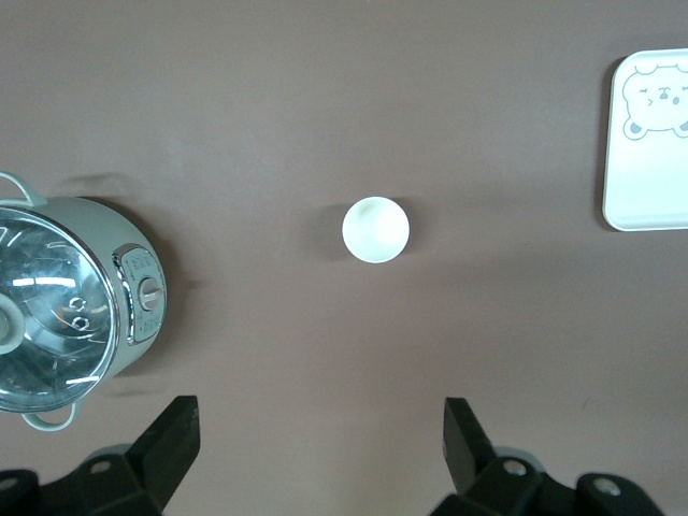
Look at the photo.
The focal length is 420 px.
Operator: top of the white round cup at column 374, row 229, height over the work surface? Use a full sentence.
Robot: The top of the white round cup at column 374, row 229 is 3.5 inches above the work surface.
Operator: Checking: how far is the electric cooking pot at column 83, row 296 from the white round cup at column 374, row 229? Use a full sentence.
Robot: The real-world distance between the electric cooking pot at column 83, row 296 and the white round cup at column 374, row 229 is approximately 14.1 inches.
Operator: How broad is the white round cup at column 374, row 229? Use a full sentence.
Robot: The white round cup at column 374, row 229 is roughly 3.1 inches across.
